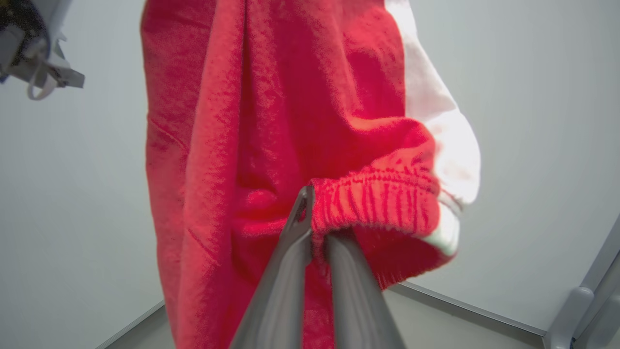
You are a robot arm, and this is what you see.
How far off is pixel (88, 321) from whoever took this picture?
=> Roughly 0.508 m from the viewpoint.
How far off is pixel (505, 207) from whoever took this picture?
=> Roughly 0.566 m from the viewpoint.
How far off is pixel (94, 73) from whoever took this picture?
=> Roughly 0.461 m from the viewpoint.
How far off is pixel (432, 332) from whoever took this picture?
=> Roughly 0.691 m from the viewpoint.
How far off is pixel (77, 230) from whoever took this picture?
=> Roughly 0.471 m from the viewpoint.
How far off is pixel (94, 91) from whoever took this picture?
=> Roughly 0.465 m from the viewpoint.
